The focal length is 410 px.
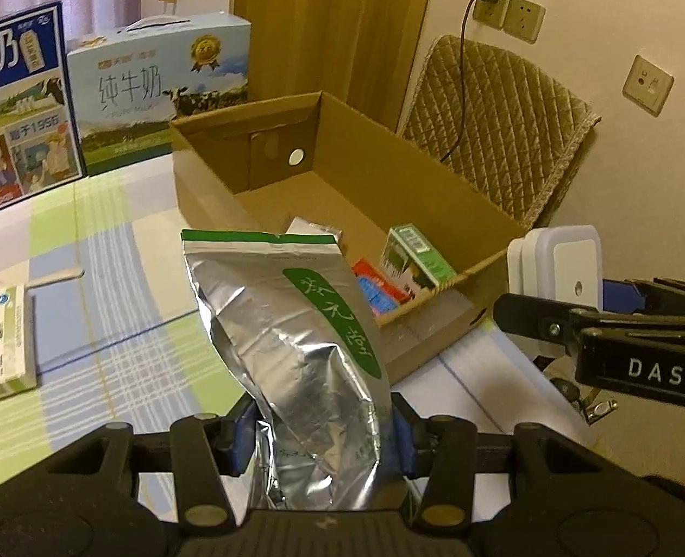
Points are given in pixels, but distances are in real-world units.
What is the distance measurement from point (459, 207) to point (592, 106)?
507mm

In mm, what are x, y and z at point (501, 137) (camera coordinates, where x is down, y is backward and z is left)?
(-293, -756, -329)

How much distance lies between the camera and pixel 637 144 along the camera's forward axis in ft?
1.90

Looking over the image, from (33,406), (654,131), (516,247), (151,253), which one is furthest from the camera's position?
(654,131)

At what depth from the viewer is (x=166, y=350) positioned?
1.141ft

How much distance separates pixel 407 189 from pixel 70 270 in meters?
0.40

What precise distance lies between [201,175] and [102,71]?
27.0 cm

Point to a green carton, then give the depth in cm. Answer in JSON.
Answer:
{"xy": [413, 261], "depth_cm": 40.4}

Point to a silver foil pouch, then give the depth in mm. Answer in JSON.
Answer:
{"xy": [296, 335], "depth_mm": 130}

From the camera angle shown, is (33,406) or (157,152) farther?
(157,152)

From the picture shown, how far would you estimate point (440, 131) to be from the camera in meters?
0.87

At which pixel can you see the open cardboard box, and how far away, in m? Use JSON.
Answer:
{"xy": [345, 133], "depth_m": 0.495}

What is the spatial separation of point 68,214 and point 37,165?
10.2 centimetres

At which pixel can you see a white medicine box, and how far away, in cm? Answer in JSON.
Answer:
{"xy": [0, 343], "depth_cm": 28.2}

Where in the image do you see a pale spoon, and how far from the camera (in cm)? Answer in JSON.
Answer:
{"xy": [25, 283], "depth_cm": 36.2}

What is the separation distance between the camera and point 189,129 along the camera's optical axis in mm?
410

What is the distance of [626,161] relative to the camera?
2.006 feet

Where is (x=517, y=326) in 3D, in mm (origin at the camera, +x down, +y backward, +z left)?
(22, -177, -82)

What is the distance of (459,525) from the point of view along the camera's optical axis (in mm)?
56

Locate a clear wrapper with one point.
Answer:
[315, 229]

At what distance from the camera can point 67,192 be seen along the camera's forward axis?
0.48 metres

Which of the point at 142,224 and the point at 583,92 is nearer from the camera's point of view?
the point at 142,224

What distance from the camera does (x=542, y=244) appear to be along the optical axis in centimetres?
17.1
